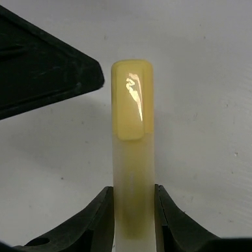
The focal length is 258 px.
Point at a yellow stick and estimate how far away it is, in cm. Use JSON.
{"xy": [131, 131], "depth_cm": 13.5}
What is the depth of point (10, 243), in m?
0.297
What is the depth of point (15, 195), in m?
0.293
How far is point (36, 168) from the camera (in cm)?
28.0
